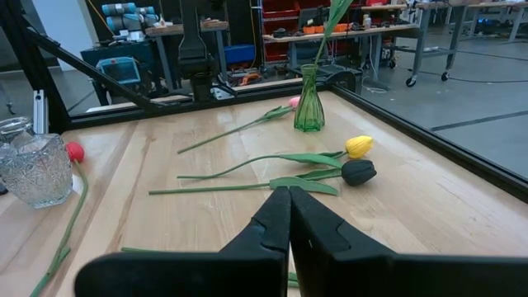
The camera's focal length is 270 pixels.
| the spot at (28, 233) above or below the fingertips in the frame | Below. |
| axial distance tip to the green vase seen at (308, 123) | 43 cm. |
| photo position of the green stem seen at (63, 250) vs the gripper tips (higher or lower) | Lower. |
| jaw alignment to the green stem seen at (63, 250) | Left: 25 cm, down: 17 cm. |
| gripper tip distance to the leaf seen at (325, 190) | 27 cm. |
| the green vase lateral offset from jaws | Right: 8 cm. |
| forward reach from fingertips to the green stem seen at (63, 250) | 16 cm. |
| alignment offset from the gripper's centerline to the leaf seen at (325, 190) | Right: 7 cm, down: 13 cm. |
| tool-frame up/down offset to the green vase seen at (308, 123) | Down: 8 cm. |
